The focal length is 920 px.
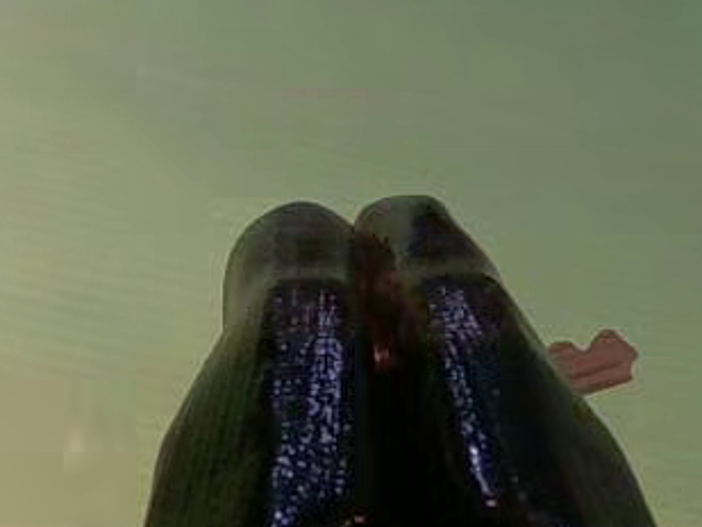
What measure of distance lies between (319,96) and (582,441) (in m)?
0.148

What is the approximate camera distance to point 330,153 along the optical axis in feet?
0.644

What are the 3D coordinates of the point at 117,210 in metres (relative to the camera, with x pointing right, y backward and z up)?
(-0.045, -0.175, 0.010)

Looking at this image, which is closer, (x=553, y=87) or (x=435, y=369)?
(x=435, y=369)

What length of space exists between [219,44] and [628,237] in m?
0.100

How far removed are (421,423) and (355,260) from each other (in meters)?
0.021

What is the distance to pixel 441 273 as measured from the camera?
0.256 ft

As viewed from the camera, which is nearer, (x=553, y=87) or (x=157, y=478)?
(x=157, y=478)

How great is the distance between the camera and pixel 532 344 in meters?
0.075

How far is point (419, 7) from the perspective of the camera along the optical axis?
230mm

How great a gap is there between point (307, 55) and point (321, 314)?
0.149m

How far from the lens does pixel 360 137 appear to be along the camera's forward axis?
20.1 cm

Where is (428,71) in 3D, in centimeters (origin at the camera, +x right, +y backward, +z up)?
(1.8, -21.8, 4.6)

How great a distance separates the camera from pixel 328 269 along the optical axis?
0.079 meters

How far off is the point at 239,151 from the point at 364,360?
125 millimetres

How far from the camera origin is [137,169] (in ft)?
0.596

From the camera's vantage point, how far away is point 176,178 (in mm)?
183

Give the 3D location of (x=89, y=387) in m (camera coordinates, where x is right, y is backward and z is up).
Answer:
(-0.044, -0.155, -0.021)

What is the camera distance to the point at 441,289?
0.249 feet

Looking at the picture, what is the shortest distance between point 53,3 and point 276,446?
0.166 m
